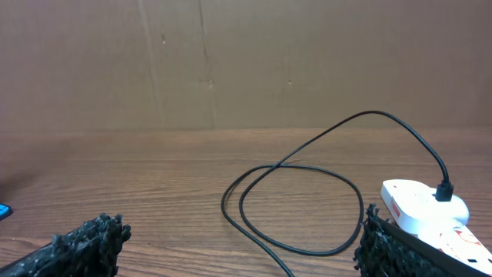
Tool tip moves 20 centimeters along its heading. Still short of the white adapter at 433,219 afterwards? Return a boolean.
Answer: False
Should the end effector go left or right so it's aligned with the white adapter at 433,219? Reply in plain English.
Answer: In the photo, the white adapter at 433,219 is found to the right of the gripper.
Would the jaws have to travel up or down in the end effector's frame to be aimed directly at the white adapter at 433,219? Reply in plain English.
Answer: In the gripper frame, the vertical direction toward the white adapter at 433,219 is down.
